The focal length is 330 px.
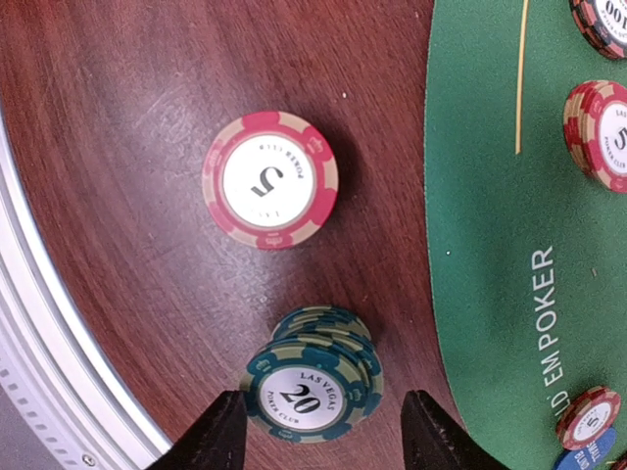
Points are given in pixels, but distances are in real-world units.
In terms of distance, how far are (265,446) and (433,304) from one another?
0.105 metres

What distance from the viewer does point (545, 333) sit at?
4.54 inches

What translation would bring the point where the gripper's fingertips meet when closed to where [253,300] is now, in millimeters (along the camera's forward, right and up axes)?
(28, -26, 30)

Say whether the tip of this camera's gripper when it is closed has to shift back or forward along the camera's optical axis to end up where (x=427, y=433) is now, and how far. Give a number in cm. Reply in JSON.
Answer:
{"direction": "back", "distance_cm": 1.9}

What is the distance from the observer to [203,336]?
12.5 centimetres

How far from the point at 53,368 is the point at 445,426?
0.195 m

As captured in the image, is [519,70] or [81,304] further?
[81,304]

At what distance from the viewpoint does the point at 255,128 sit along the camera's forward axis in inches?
3.49

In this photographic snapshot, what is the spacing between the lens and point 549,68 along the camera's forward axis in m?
0.095

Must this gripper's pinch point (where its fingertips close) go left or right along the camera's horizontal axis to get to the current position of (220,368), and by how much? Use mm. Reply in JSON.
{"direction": "left", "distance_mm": 43}

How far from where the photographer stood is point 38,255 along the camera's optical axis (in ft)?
0.404

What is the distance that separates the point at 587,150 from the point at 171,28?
15.7 cm

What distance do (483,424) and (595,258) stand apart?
0.300ft

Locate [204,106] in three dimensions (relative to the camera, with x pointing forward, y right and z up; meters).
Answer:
(0.108, -0.040, 0.045)

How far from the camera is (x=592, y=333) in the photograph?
0.376ft

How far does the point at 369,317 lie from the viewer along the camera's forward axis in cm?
11.9

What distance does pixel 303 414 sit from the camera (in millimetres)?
91

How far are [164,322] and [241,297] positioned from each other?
0.038m

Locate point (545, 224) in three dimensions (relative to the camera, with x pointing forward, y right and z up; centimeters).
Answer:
(10.7, 8.7, 0.3)

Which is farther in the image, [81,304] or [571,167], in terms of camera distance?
[81,304]

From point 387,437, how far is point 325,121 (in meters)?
0.137

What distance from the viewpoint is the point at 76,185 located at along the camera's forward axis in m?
0.116

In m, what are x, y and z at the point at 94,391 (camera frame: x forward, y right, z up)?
(0.136, -0.120, -0.085)

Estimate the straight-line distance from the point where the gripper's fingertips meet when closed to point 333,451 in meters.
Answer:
0.065
